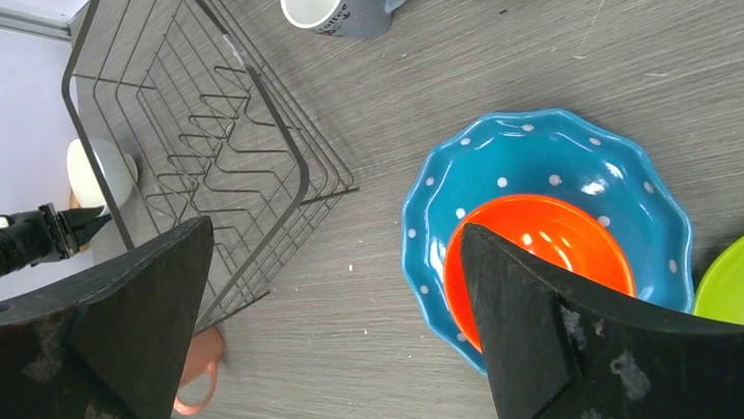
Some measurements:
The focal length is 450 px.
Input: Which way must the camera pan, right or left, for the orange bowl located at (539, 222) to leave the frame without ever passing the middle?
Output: Left.
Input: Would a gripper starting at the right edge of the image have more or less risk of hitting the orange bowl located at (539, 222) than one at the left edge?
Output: More.
